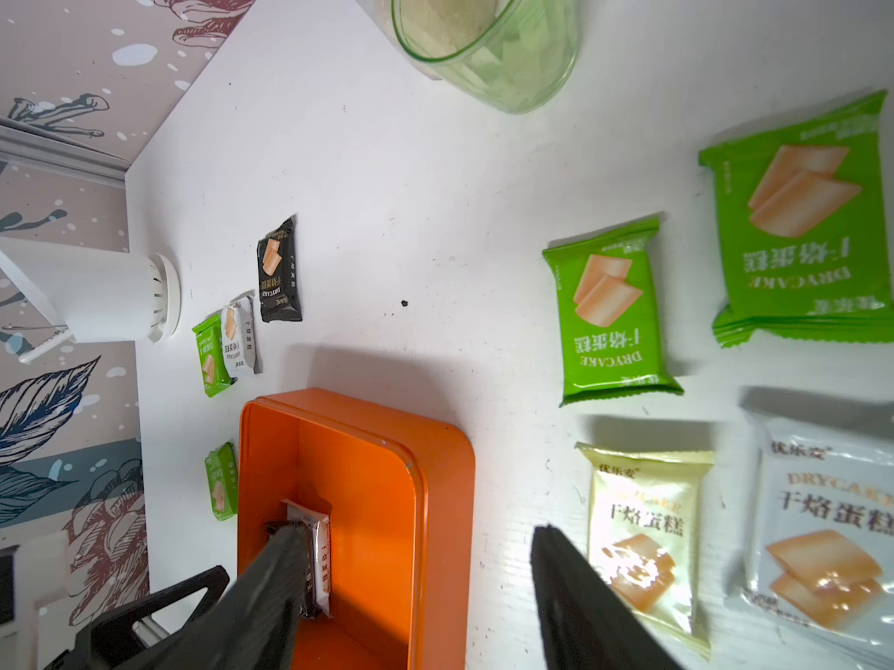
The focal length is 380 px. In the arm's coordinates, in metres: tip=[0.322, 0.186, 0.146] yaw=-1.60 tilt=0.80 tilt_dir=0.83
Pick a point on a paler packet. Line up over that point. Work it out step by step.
Paler packet: at (646, 487)
Where the gripper would land: (572, 438)
Offset right in the picture: about 0.035 m
Offset up in the picture: about -0.012 m
Picture right, in the arm's axes = (cos(yaw), sin(yaw)) = (cos(-1.60), sin(-1.60)) = (-0.029, -1.000)
Picture up, in the arm's axes = (-sin(yaw), cos(yaw)) = (1.000, -0.029)
Move = offset right * picture right + offset up * picture up = 0.035 * (-0.029, -1.000) + (-0.012) * (1.000, -0.029) = (-0.013, -0.035) m
New position = tip + move = (0.322, 0.186) + (-0.013, -0.035) = (0.309, 0.151) m
Distance to move = sqrt((-0.013)^2 + (-0.035)^2) = 0.037 m
Lined up before the move (within 0.02 m)? 0.037 >= 0.02, so no
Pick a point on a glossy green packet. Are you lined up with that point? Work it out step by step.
Glossy green packet: at (601, 268)
Where the gripper would land: (572, 438)
Offset right in the picture: about 0.019 m
Offset up in the picture: about 0.083 m
Picture right, in the arm's axes = (cos(yaw), sin(yaw)) = (cos(-1.60), sin(-1.60)) = (-0.029, -1.000)
Picture up, in the arm's axes = (-sin(yaw), cos(yaw)) = (1.000, -0.029)
Move = offset right * picture right + offset up * picture up = 0.019 * (-0.029, -1.000) + 0.083 * (1.000, -0.029) = (0.082, -0.021) m
New position = tip + move = (0.322, 0.186) + (0.082, -0.021) = (0.404, 0.165) m
Distance to move = sqrt(0.082^2 + (-0.021)^2) = 0.085 m
Lined up (within 0.02 m)? 0.085 >= 0.02, so no
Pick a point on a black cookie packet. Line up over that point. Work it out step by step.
Black cookie packet: at (281, 308)
Where the gripper would land: (572, 438)
Offset right in the picture: about -0.255 m
Offset up in the picture: about 0.078 m
Picture right, in the arm's axes = (cos(yaw), sin(yaw)) = (cos(-1.60), sin(-1.60)) = (-0.029, -1.000)
Picture up, in the arm's axes = (-sin(yaw), cos(yaw)) = (1.000, -0.029)
Move = offset right * picture right + offset up * picture up = -0.255 * (-0.029, -1.000) + 0.078 * (1.000, -0.029) = (0.085, 0.253) m
New position = tip + move = (0.322, 0.186) + (0.085, 0.253) = (0.407, 0.439) m
Distance to move = sqrt(0.085^2 + 0.253^2) = 0.267 m
Lined up before the move (within 0.02 m)? 0.267 >= 0.02, so no
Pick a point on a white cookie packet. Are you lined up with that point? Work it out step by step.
White cookie packet: at (843, 487)
Where the gripper would land: (572, 438)
Offset right in the picture: about 0.096 m
Offset up in the picture: about 0.002 m
Picture right, in the arm's axes = (cos(yaw), sin(yaw)) = (cos(-1.60), sin(-1.60)) = (-0.029, -1.000)
Picture up, in the arm's axes = (-sin(yaw), cos(yaw)) = (1.000, -0.029)
Move = offset right * picture right + offset up * picture up = 0.096 * (-0.029, -1.000) + 0.002 * (1.000, -0.029) = (-0.001, -0.096) m
New position = tip + move = (0.322, 0.186) + (-0.001, -0.096) = (0.321, 0.090) m
Distance to move = sqrt((-0.001)^2 + (-0.096)^2) = 0.096 m
Lined up (within 0.02 m)? 0.096 >= 0.02, so no
